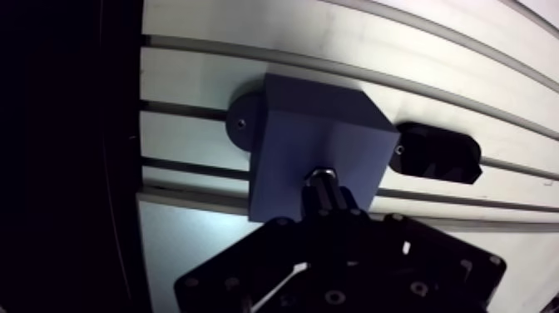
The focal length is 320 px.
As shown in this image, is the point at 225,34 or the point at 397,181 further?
the point at 397,181

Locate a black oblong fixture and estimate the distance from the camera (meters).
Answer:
[437, 154], 0.223 meters

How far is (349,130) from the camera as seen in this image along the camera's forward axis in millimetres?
165

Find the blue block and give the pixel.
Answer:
(291, 137)

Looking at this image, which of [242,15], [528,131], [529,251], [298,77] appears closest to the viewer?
[242,15]

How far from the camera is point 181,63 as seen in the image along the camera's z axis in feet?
0.696

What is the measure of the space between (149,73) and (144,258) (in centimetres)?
18.6

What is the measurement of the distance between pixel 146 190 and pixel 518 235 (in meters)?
0.436

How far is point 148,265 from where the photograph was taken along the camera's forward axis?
0.299 metres

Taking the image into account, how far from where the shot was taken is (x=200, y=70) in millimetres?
216

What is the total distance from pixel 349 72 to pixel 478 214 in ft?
0.759

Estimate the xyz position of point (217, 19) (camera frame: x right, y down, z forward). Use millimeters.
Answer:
(-33, -94, 197)

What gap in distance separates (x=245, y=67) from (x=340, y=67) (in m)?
0.069

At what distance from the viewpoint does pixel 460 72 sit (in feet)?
0.713

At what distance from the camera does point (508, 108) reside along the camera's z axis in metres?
0.233

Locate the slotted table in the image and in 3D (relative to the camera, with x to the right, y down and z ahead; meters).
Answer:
(349, 51), at (0.058, -0.076, 0.210)

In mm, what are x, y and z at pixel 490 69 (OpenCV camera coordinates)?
(190, -77, 215)

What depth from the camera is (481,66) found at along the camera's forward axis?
0.214m

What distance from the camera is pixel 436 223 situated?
0.963ft
